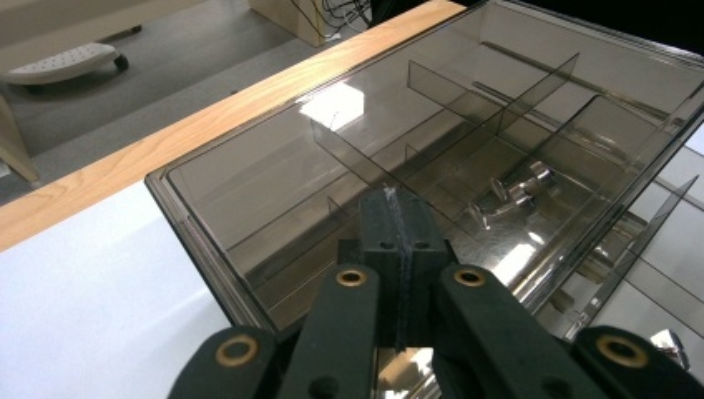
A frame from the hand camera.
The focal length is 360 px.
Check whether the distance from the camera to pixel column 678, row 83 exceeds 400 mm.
No

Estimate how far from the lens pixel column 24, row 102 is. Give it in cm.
Roughly 143.1 cm

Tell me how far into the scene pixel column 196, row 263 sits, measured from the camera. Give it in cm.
Roughly 11.5 cm

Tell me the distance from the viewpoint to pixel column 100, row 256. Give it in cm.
Roughly 24.0 cm

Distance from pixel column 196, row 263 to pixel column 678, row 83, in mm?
Roughly 233 mm

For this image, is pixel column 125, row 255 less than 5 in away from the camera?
No

